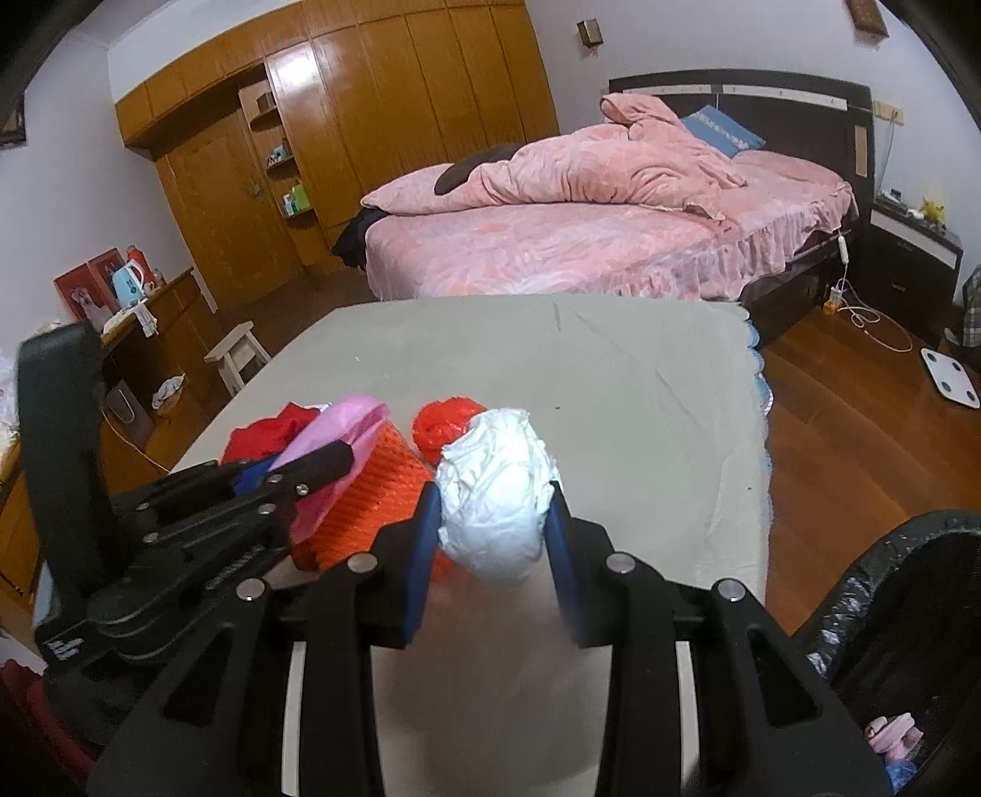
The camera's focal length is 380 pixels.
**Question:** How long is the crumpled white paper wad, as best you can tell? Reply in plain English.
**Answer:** Around 54 mm long.

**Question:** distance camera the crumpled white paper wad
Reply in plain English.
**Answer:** I'd say 105 mm.

